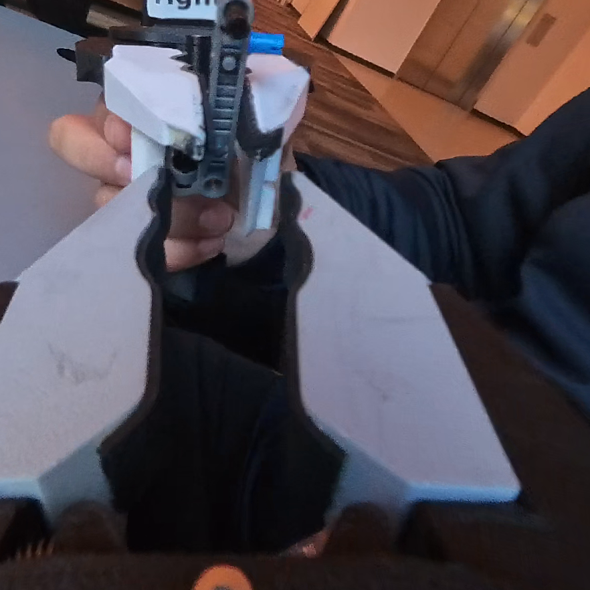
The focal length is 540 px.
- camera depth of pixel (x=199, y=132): 4.7 in.
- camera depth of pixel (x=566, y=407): 3.2 in.
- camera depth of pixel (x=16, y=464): 2.5 in.
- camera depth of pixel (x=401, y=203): 14.7 in.
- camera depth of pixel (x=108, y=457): 2.7 in.
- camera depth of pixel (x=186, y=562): 2.2 in.
